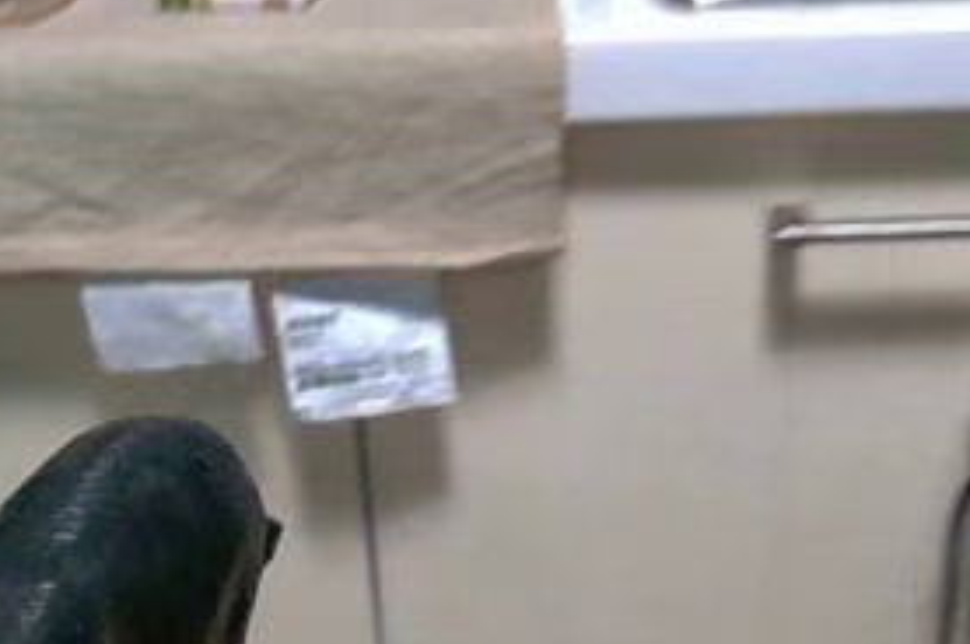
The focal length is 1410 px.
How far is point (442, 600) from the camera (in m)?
0.67
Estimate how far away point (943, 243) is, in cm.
59.5
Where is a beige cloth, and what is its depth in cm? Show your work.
Position in the image: (379, 124)
Edge pixels: (156, 12), (161, 271)
Size in pixels = √((161 - 156)² + (271 - 12)²) = 259 px
Physical size ≈ 11.0 cm
Distance = focal length · physical size / size in pixels = 1410 · 11.0 / 259 = 59.9 cm
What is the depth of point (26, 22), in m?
0.60
